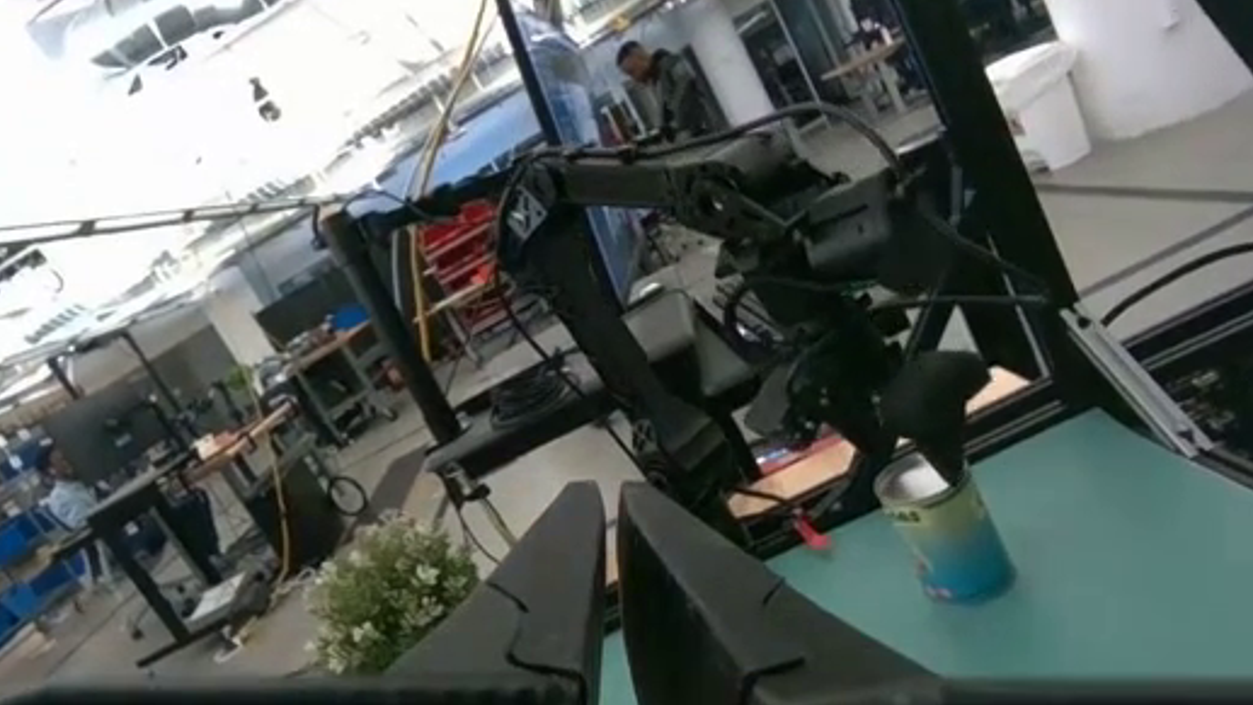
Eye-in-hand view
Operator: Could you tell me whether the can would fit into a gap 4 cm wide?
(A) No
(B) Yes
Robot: (A)
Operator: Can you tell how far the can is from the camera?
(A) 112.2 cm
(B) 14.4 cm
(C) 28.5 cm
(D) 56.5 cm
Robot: (D)
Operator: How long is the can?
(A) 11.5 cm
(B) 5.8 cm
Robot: (A)
